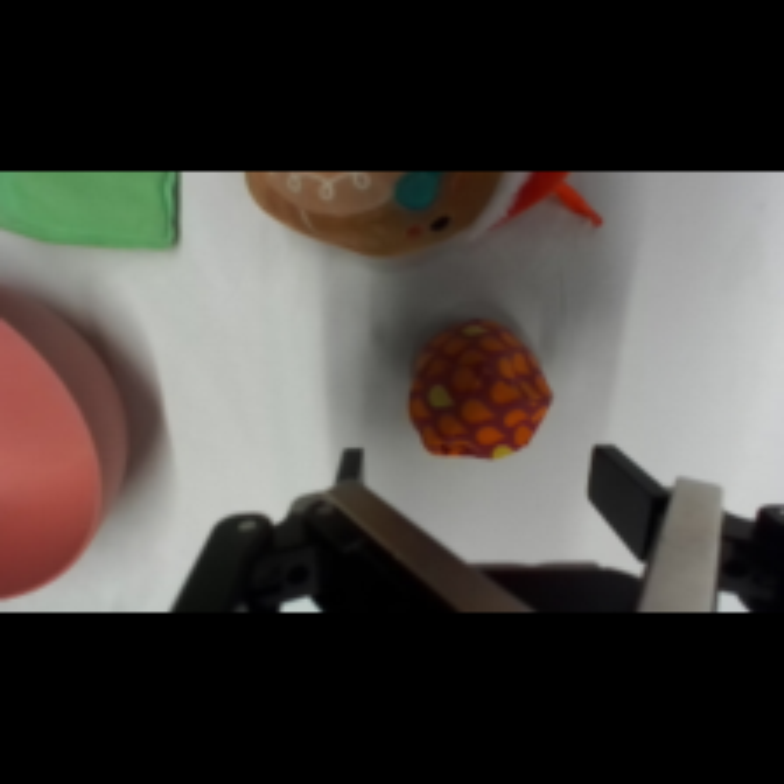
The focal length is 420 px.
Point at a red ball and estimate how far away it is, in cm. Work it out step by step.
Position in the image: (481, 390)
Opposite edges: (411, 388), (547, 388)
Span in pixels = 547 - 411 = 136 px
True span ≈ 6.1 cm
Distance from the camera = focal length * true span / span in pixels = 420 * 6.1 / 136 = 18.8 cm
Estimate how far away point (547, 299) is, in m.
0.221
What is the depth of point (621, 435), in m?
0.246
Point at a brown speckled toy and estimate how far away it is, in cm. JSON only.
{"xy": [369, 208], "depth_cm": 14.6}
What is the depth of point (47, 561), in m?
0.220
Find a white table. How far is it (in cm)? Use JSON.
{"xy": [264, 351], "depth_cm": 23.2}
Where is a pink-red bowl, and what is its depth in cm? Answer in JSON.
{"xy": [43, 446], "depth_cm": 25.0}
